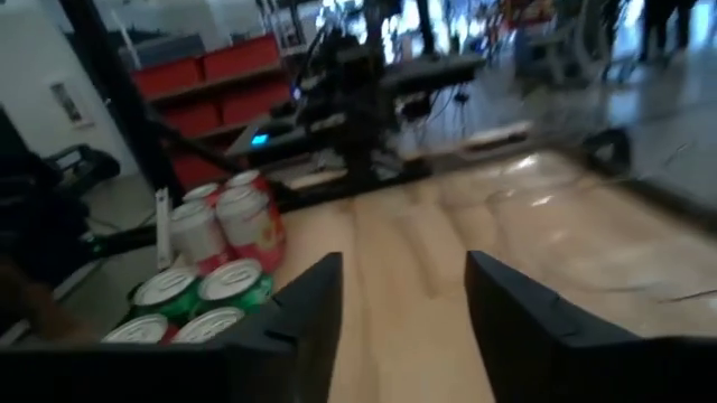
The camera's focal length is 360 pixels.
Prompt: how much farther is pixel (186, 95) compared to pixel (328, 228)
Give it in metres. Just the number.
Response: 1.91

Prompt: how much farther is pixel (31, 335) compared to pixel (431, 287)
Give it in metres. Just the number.
Response: 0.13

Prompt: how much farther is pixel (661, 92) compared to pixel (670, 245)
Give it in metres. Just the number.
Response: 2.48

Prompt: Work out how far pixel (661, 92) is from pixel (217, 225). Give it in metres. Just the number.
Response: 3.62

